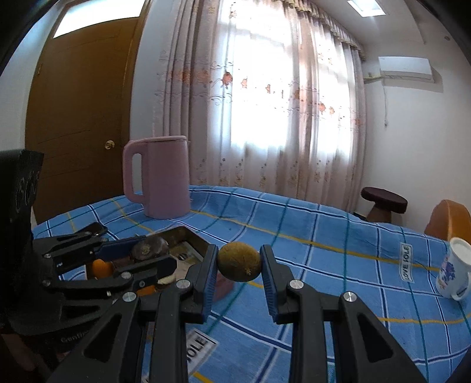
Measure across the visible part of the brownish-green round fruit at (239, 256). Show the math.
True size ≈ 2.6 cm
Edges: (239, 241), (239, 282)
Size in pixels = 282 - 241 = 41 px
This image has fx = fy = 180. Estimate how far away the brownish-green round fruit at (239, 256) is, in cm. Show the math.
Distance = focal length · true size / size in pixels = 180 · 2.6 / 41 = 11.4 cm
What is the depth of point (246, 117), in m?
1.142
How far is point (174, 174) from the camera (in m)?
0.440
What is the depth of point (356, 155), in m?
1.857
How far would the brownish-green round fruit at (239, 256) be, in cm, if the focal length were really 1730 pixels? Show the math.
Distance = focal length · true size / size in pixels = 1730 · 2.6 / 41 = 109.7 cm
